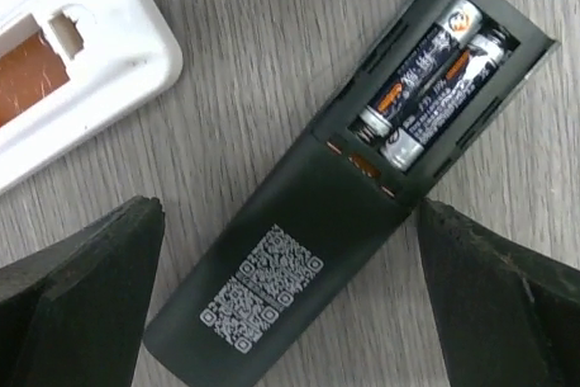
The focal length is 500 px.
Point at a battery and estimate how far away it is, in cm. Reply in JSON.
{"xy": [450, 94], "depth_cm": 13.4}
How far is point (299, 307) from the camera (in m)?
0.149
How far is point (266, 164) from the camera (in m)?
0.158
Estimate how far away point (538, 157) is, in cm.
14.5
